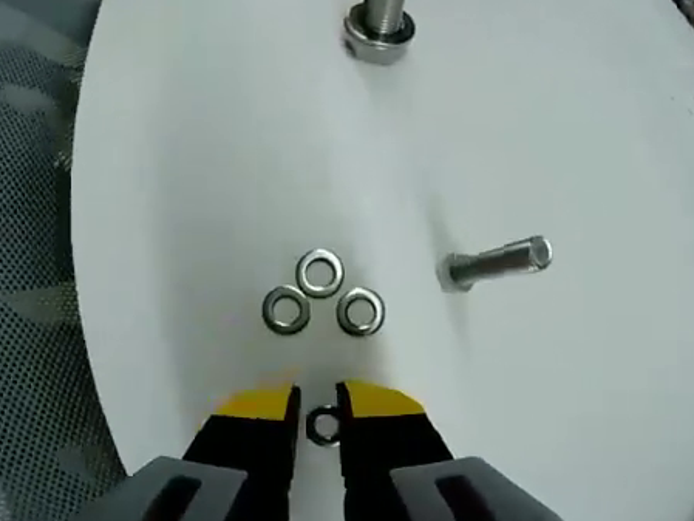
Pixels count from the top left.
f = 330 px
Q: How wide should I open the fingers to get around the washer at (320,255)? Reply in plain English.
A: The washer at (320,255): about 1.9 centimetres.
